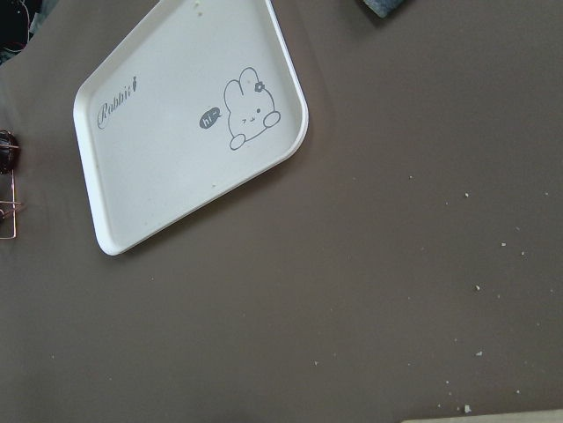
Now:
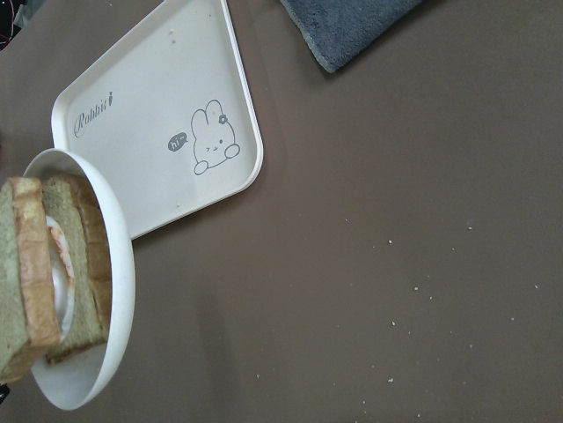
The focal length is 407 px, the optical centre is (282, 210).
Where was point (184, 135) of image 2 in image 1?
[216, 110]
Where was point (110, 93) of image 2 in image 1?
[134, 78]
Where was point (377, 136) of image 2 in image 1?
[442, 79]
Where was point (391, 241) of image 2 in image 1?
[467, 194]
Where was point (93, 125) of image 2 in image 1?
[117, 114]
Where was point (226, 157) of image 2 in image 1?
[265, 126]
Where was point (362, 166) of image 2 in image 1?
[426, 114]
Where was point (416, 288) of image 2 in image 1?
[503, 244]
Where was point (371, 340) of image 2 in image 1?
[451, 310]
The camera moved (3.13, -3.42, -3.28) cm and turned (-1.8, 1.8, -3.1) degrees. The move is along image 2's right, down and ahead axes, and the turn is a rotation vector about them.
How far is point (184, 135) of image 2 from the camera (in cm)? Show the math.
Same point in image 1: (216, 110)
Lens distortion: small
Corrected for the turn = (216, 110) rotated by (1.8, -1.8, 3.1) degrees = (208, 92)
Parallax in y = 92 - 135 = -43 px
Pixels from centre = 92 - 210 = -118 px
Depth = (focal length * move down - pixels from centre * move ahead) / parallax = (407 * (-3.42) - (-118) * (-3.28)) / (-43) = (-1391.94 - 387.04) / (-43) = -1778.98 / (-43) = 41.4 cm
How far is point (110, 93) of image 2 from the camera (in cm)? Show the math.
Same point in image 1: (134, 78)
Lens distortion: small
Corrected for the turn = (134, 78) rotated by (1.8, -1.8, 3.1) degrees = (126, 54)
Parallax in y = 54 - 93 = -39 px
Pixels from centre = 54 - 210 = -156 px
Depth = (focal length * move down - pixels from centre * move ahead) / parallax = (407 * (-3.42) - (-156) * (-3.28)) / (-39) = (-1391.94 - 511.68) / (-39) = -1903.62 / (-39) = 48.8 cm
